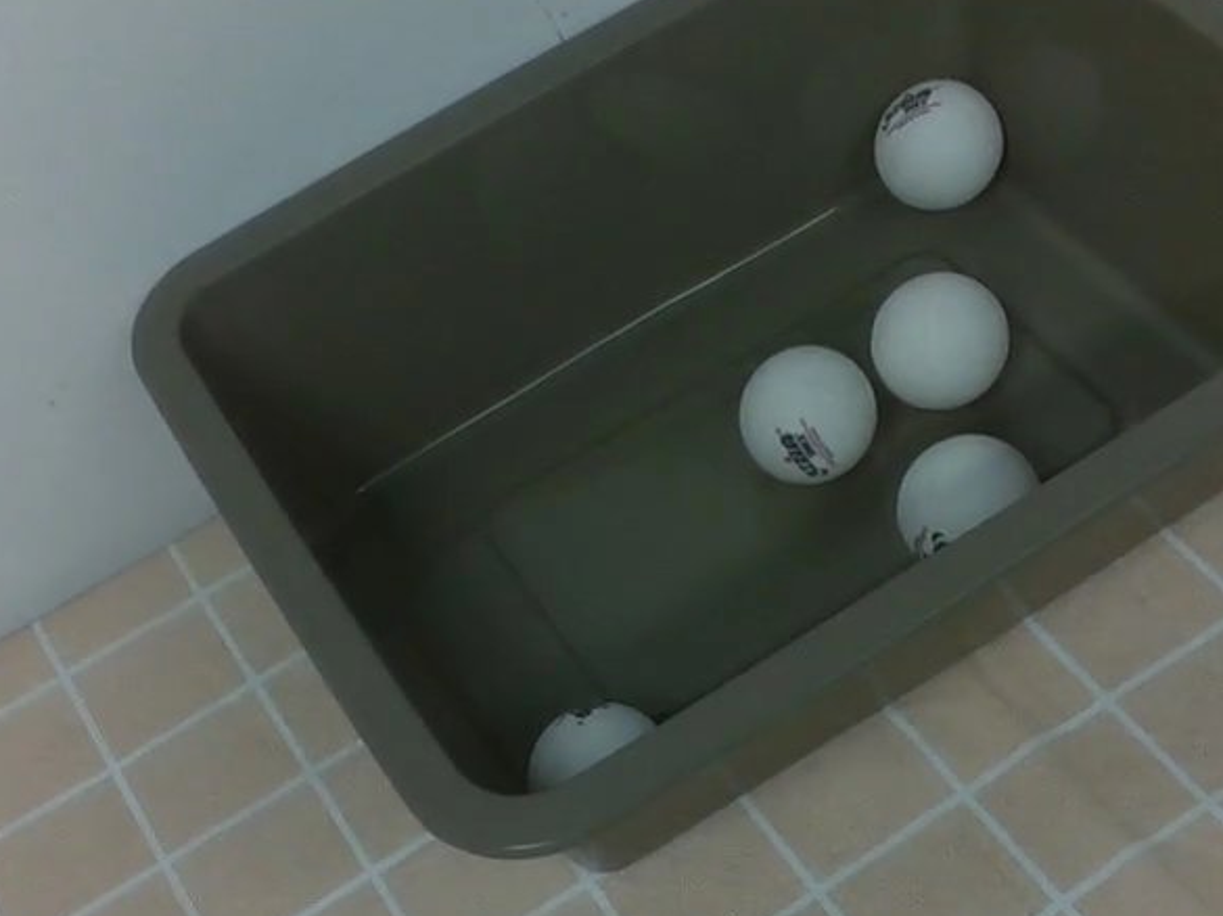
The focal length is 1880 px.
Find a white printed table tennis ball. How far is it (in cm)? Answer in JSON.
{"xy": [937, 128], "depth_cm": 58.9}
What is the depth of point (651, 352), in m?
0.61
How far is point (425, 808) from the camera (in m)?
0.43
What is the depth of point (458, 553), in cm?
57.7
